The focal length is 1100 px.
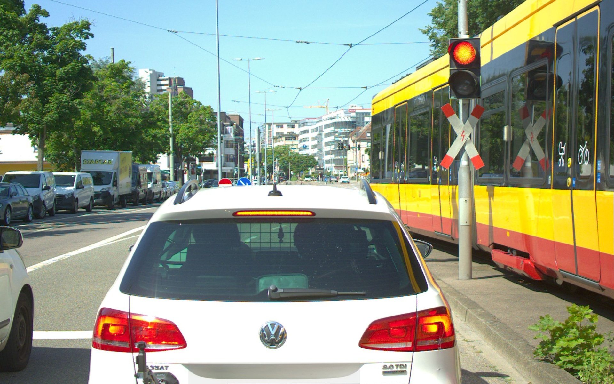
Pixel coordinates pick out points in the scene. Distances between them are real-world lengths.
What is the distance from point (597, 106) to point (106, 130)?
188 feet

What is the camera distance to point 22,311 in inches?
325

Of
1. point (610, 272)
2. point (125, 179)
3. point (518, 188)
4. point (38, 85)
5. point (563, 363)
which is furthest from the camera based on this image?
point (125, 179)

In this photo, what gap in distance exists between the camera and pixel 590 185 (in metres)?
9.67

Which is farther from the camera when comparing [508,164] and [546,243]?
[508,164]

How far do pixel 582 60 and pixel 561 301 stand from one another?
9.04 ft

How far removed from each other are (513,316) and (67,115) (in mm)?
45942

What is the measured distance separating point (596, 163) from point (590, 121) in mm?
480

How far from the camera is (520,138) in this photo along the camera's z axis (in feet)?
43.9

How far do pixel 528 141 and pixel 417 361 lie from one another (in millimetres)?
9040

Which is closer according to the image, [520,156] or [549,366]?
[549,366]

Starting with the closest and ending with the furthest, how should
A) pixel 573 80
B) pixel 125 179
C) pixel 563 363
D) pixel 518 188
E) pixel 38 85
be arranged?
pixel 563 363, pixel 573 80, pixel 518 188, pixel 38 85, pixel 125 179

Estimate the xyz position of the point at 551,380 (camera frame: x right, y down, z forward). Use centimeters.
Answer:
(168, 131, 748)

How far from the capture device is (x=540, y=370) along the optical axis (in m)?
7.77

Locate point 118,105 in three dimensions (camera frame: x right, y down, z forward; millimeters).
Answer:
(-10918, -4767, 63998)

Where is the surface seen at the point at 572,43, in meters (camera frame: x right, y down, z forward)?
(2.58, -1.38, 10.54)

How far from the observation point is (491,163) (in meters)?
13.4

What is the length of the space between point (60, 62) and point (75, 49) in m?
2.41

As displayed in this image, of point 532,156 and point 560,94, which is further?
point 532,156

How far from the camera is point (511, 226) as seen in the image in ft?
43.3

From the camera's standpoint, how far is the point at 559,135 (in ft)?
38.9

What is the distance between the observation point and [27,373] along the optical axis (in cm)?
828

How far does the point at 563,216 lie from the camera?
10647mm
